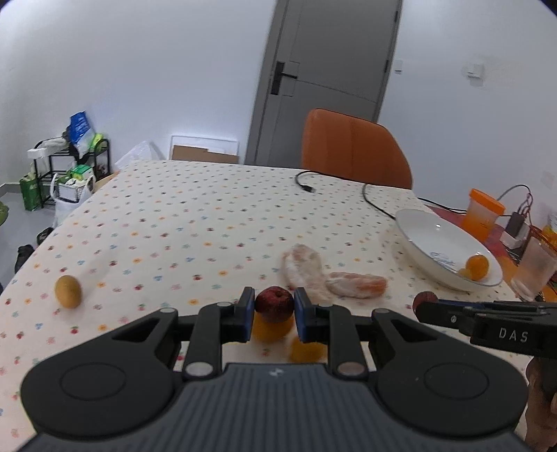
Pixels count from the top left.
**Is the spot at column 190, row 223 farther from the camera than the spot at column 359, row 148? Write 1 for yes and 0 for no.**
0

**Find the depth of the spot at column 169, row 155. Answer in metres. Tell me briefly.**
The camera is 1.64 m from the spot at column 169, row 155.

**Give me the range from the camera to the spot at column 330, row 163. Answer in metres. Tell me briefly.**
0.70 m or so.

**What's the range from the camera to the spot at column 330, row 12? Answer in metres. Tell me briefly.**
Looks like 1.26 m.

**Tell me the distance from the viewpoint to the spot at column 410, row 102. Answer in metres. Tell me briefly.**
1.34 m from the camera.

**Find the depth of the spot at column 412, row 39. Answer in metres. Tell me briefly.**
Around 1.21 m.

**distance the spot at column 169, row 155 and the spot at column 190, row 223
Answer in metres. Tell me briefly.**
My estimate is 1.55 m.

